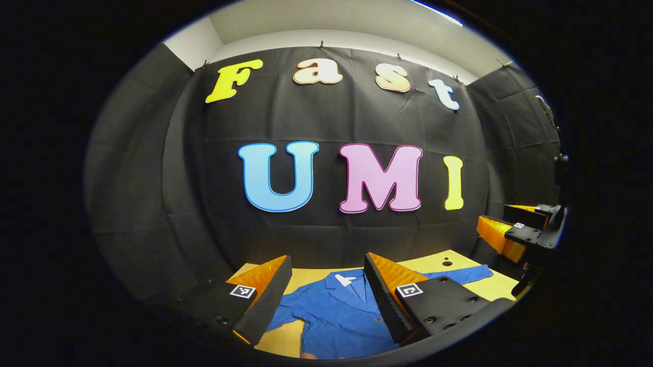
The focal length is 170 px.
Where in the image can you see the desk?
(461, 261)

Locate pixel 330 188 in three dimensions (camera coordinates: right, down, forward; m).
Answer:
(0.020, 0.005, 0.637)

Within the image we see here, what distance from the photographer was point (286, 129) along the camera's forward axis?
62.1 centimetres

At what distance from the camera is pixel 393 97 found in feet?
2.038

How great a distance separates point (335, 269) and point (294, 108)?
2.736 ft

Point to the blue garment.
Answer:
[340,318]

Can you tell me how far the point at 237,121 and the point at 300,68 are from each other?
444 mm

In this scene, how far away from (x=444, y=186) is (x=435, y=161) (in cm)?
14.4

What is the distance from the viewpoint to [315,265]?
0.662 metres

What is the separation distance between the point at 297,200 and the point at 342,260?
0.365 m

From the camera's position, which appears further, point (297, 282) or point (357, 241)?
point (357, 241)

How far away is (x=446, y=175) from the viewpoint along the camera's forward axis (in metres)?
0.644

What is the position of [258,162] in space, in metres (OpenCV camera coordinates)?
(-0.274, -0.113, 0.619)

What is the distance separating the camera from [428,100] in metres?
0.634

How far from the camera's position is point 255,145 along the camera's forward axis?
0.616 m

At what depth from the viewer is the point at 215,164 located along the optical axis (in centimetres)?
60.9

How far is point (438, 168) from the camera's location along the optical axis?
640mm
